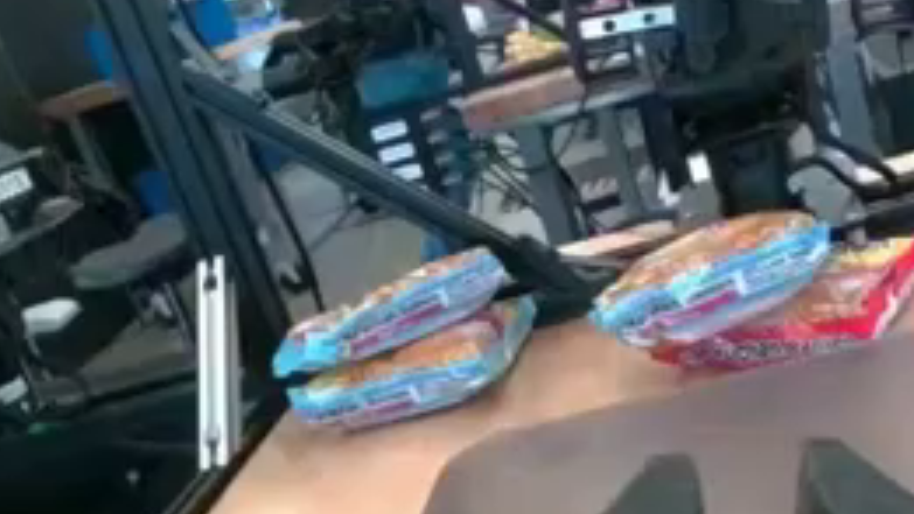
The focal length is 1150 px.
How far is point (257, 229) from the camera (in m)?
0.780
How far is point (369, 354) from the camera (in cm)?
73.0
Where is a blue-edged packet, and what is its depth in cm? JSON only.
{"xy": [712, 277], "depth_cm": 58.0}
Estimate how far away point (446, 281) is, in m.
0.746
